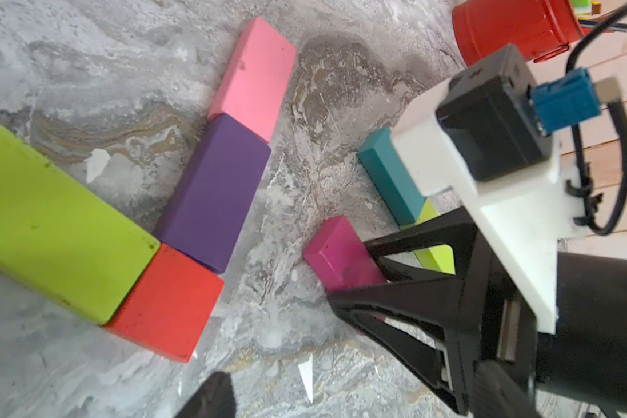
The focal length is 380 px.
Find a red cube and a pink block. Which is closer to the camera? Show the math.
Red cube: at (165, 299), depth: about 13.7 cm
Pink block: at (258, 78), depth: about 19.2 cm
Comparison: 13.7 < 19.2
Closer to the camera: red cube
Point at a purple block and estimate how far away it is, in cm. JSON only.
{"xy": [213, 191], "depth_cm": 16.0}
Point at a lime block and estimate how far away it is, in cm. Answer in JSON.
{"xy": [30, 222], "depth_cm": 11.5}
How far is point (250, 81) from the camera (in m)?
0.188
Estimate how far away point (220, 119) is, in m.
0.172
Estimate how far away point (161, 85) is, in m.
0.170
